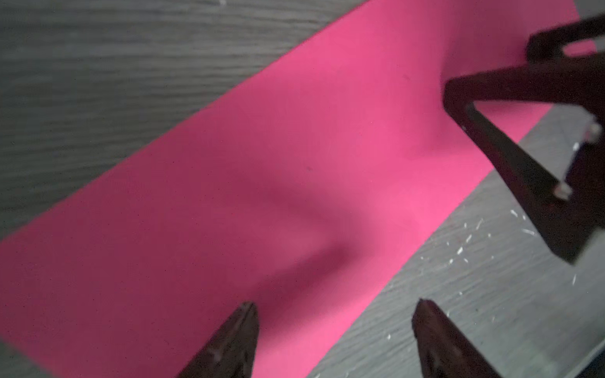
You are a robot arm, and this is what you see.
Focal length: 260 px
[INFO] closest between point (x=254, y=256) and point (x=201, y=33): point (x=201, y=33)
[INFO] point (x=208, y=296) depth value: 10.0 cm
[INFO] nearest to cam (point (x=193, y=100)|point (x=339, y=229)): point (x=193, y=100)
